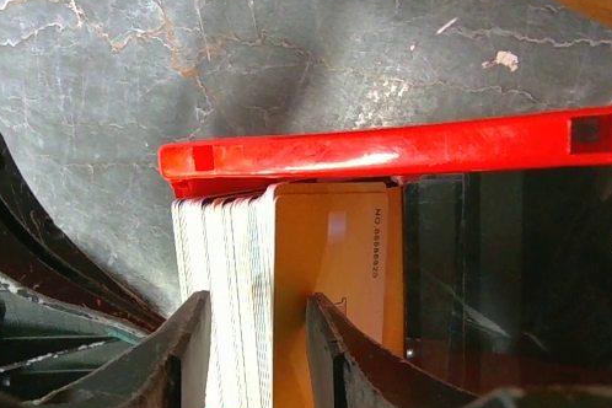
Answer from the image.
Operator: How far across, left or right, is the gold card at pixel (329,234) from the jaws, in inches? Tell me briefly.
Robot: Roughly 0.9 inches to the right.
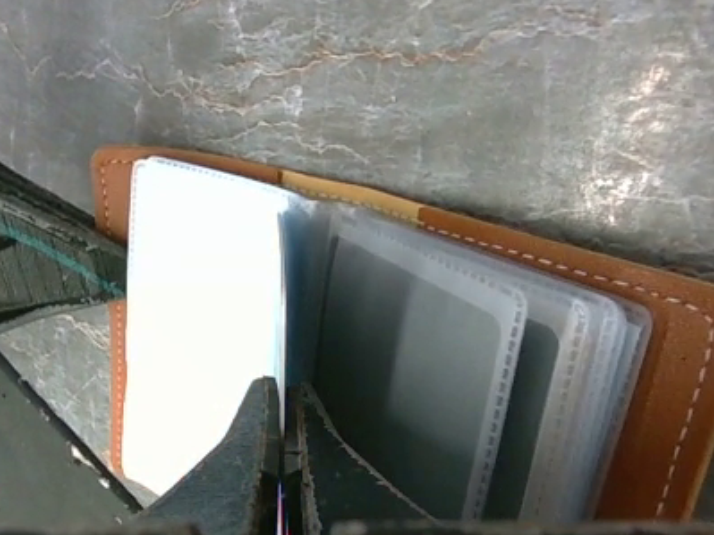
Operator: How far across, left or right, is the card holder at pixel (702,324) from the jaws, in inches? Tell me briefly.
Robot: Roughly 2.4 inches to the right.
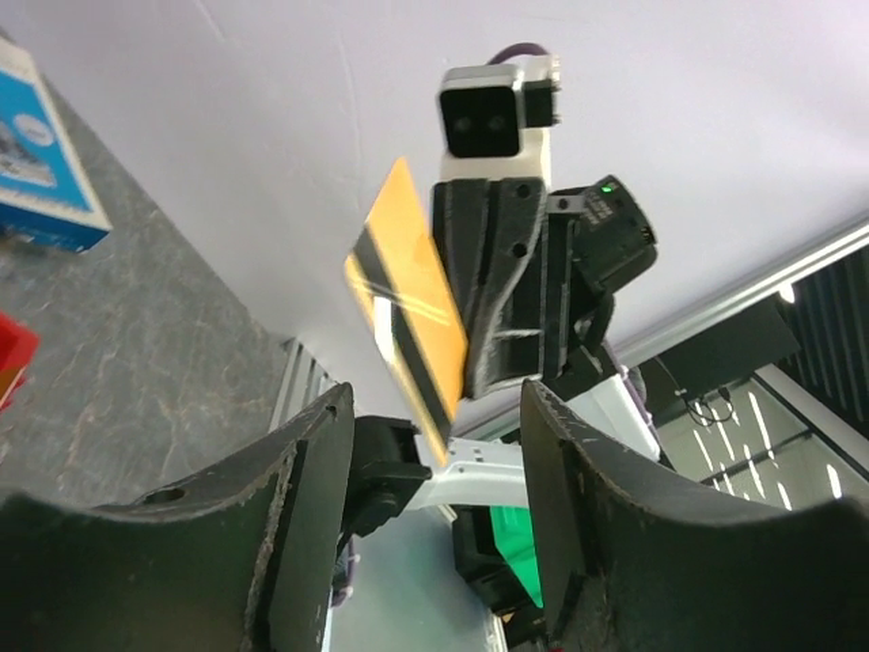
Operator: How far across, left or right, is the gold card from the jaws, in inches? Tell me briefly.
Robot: Roughly 0.4 inches to the left.
